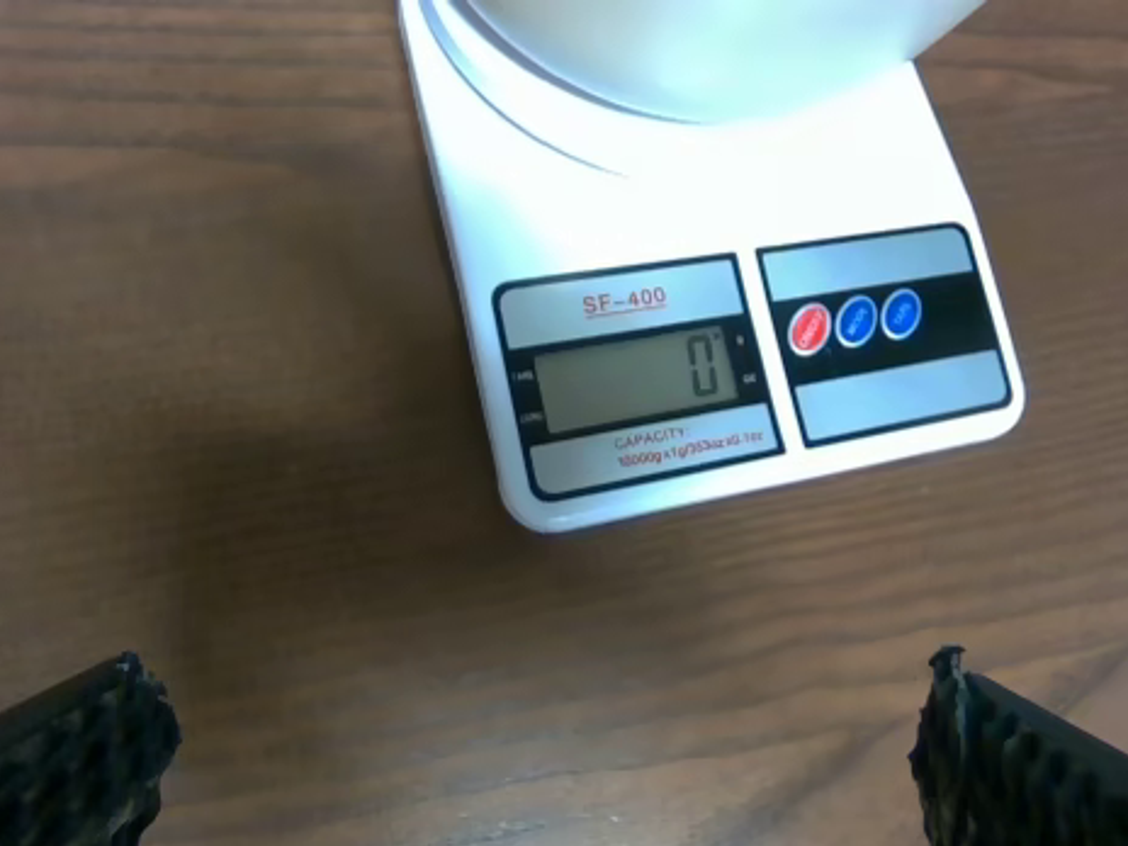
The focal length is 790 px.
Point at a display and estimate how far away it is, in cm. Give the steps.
Position in the image: (655, 375)
Opposite edges: (540, 395), (729, 361)
Span in the image = sqrt((729 - 540)**2 + (395 - 361)**2) = 192 px
Physical span ~ 5.1 cm
Depth = focal length * physical span / span in the image = 790 * 5.1 / 192 = 21.0 cm
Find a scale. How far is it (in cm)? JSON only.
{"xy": [730, 290], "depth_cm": 21.0}
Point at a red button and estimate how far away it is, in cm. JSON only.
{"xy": [813, 319], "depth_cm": 21.3}
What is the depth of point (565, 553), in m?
0.202
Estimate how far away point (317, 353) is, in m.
0.206
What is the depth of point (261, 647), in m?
0.184
